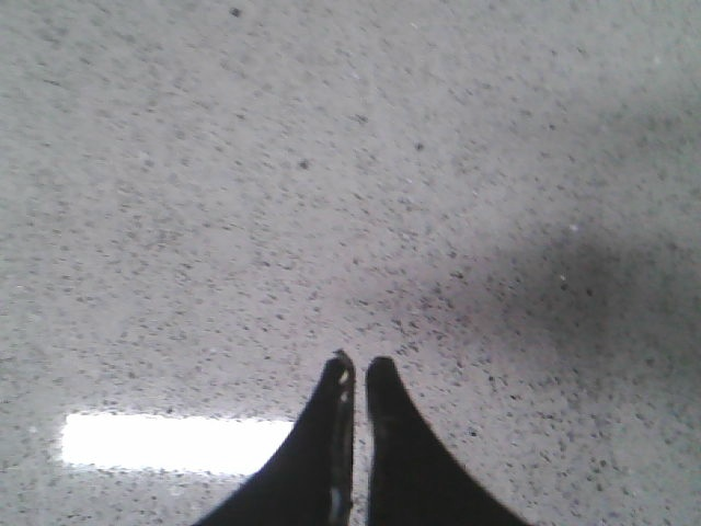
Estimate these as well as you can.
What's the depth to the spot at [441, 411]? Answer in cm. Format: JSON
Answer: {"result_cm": 25.8}
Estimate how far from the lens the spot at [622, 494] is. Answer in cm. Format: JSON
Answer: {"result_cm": 24.3}
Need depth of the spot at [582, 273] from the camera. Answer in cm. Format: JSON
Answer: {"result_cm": 25.7}
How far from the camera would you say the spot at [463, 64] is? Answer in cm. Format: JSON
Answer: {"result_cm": 27.8}
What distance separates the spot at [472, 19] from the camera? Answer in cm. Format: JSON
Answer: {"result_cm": 28.0}
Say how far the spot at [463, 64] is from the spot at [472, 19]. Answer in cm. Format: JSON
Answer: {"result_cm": 2.4}
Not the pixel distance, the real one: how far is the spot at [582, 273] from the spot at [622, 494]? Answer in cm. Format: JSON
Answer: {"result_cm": 10.0}
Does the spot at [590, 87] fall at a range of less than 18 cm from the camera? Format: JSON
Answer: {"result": false}
